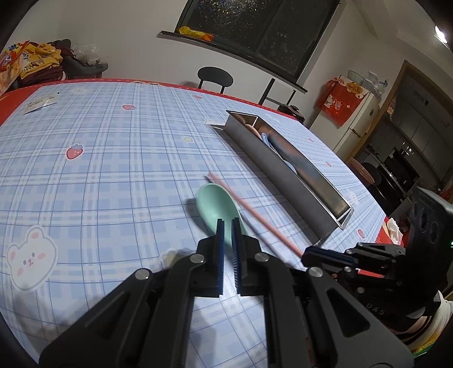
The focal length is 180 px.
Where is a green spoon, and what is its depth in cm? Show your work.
Position in the image: (214, 202)
Endpoints: (205, 222), (235, 204)
Size in pixels = sqrt((235 - 205)^2 + (222 - 204)^2) = 35 px
Physical size: about 3.5 cm
Distance from the camera = focal length * physical size / size in pixels = 180 * 3.5 / 35 = 18.0 cm
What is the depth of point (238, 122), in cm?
30.0
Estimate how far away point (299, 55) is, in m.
1.406
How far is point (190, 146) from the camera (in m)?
0.258
